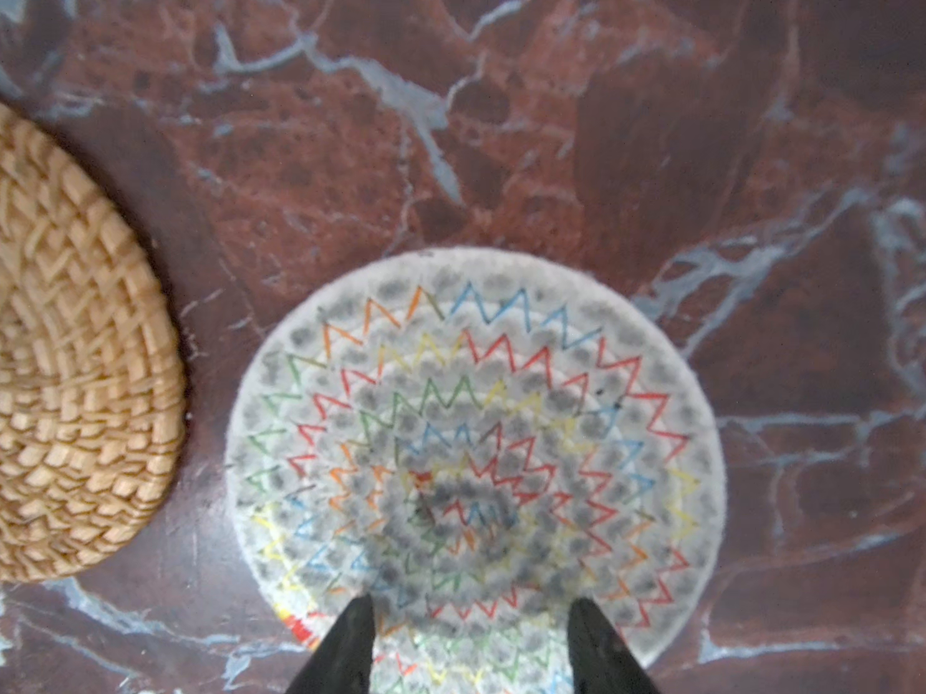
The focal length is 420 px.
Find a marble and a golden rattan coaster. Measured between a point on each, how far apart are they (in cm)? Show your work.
Marble: at (806, 169), depth ≈ 7.6 cm
Golden rattan coaster: at (33, 378), depth ≈ 9.1 cm
Gap across the image ≈ 15.9 cm
Depth gap = 9.1 - 7.6 = 1.5 cm
Total distance = √(gap across the image² + depth gap²) = √(15.9² + 1.5²) = 16.0 cm
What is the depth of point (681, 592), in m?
0.092
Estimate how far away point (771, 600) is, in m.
0.097
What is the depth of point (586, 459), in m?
0.086
